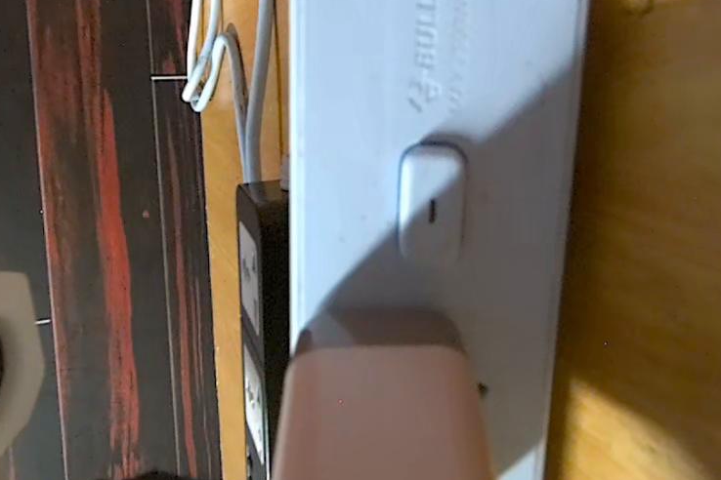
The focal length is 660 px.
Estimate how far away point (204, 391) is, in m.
0.732
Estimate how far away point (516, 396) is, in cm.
10.5
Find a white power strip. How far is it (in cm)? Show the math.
Location: (441, 23)
Endpoints: (292, 213), (564, 235)
Apparent size = √((564 - 292)² + (235 - 213)²) = 273 px
Physical size ≈ 4.1 cm
Distance = focal length · physical size / apparent size = 660 · 4.1 / 273 = 9.9 cm
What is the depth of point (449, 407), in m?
0.082
